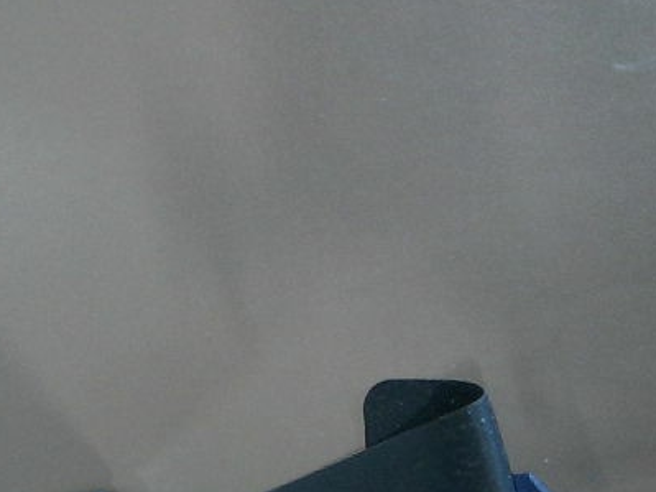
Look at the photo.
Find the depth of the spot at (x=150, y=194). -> Roughly 0.303 m.
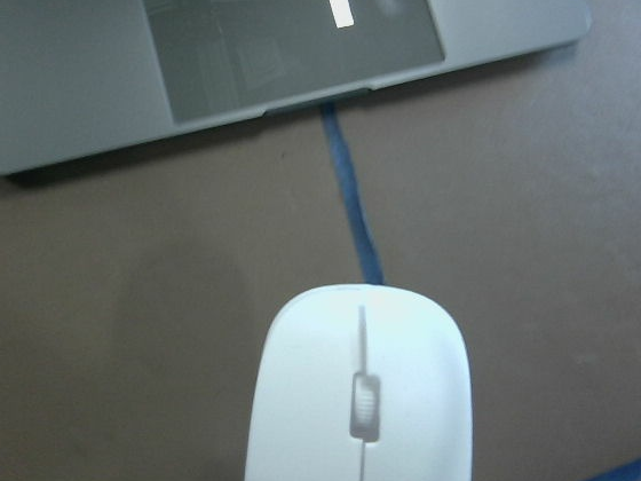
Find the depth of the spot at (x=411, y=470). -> Roughly 0.119 m.
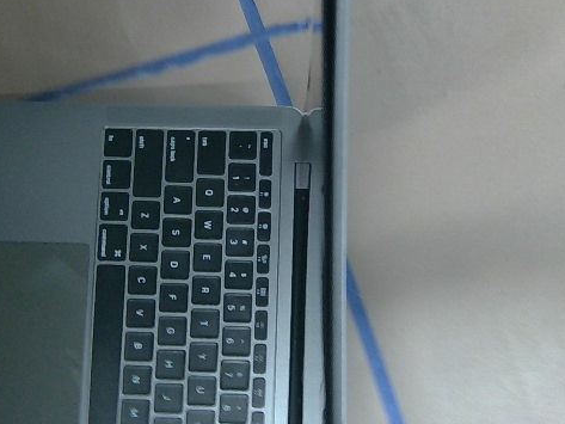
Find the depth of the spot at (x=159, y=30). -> Roughly 0.366 m.
